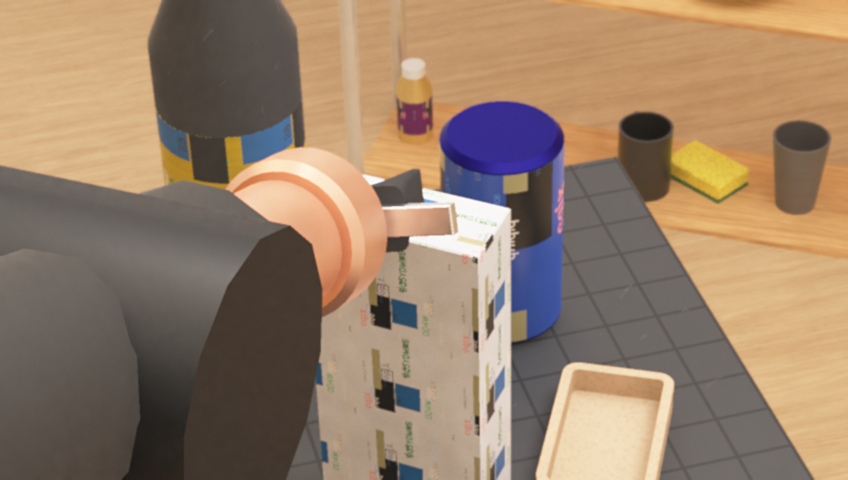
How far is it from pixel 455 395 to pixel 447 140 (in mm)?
184

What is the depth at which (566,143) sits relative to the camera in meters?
2.651

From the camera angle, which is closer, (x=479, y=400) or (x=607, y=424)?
(x=479, y=400)

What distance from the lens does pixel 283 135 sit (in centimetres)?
104.1

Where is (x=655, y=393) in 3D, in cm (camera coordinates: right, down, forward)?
(12.2, 8.1, 107.7)

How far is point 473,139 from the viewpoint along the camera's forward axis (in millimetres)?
1068

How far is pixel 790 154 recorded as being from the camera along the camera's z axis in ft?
8.051

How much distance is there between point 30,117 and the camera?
274.4cm

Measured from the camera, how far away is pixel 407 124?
8.659ft

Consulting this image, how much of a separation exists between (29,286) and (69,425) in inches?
1.86

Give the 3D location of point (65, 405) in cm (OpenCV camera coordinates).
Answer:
(-9.7, 4.5, 55.1)

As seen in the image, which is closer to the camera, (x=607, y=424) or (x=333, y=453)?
(x=333, y=453)

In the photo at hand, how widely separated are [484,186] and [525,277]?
0.065m

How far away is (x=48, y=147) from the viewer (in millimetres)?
2686

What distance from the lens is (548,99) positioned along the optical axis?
9.011 ft

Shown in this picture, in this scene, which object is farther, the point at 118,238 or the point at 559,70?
the point at 559,70

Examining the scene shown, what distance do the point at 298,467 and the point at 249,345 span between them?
17.15 inches

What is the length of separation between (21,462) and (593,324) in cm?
64.1

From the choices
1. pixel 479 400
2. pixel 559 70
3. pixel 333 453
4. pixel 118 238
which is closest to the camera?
pixel 118 238

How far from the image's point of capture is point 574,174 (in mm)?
1250

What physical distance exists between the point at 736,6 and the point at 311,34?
29.93 inches

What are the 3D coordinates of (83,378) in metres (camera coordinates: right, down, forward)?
(-0.094, 0.038, 0.563)

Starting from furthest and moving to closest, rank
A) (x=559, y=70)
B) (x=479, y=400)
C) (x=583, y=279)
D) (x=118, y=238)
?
(x=559, y=70)
(x=583, y=279)
(x=479, y=400)
(x=118, y=238)
